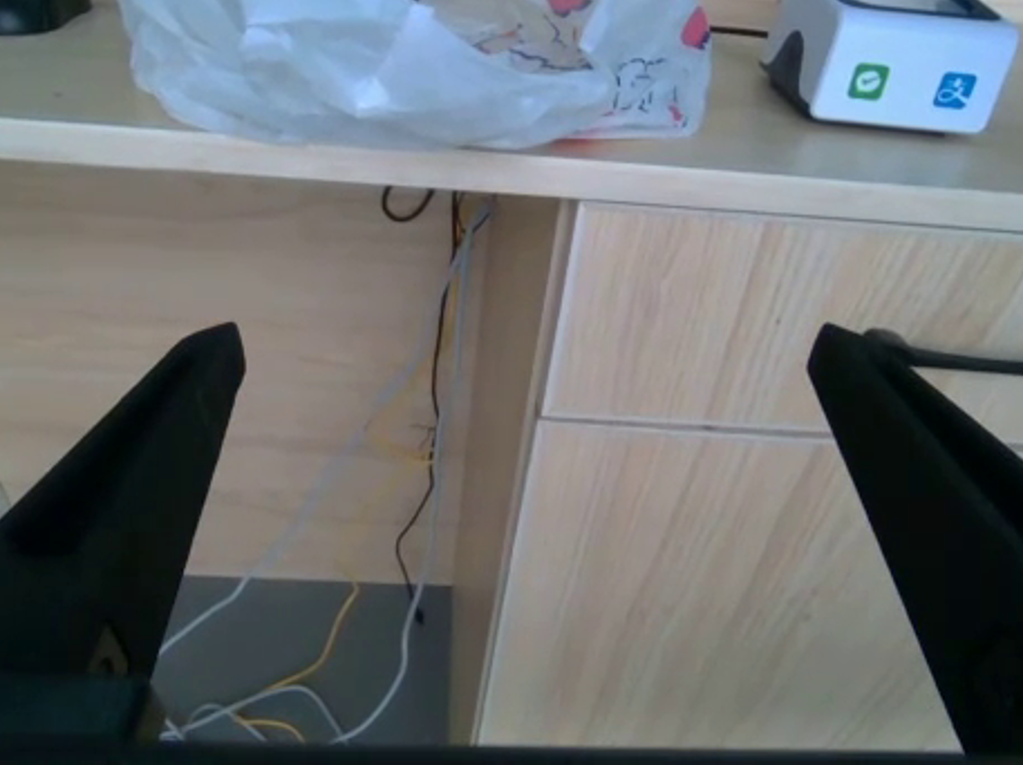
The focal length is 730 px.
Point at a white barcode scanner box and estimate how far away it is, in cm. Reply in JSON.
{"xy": [889, 52], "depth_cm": 36.7}
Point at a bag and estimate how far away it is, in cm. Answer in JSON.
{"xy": [283, 52], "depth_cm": 23.4}
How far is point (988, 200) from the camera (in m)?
0.34
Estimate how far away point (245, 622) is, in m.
1.17
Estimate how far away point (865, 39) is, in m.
0.36
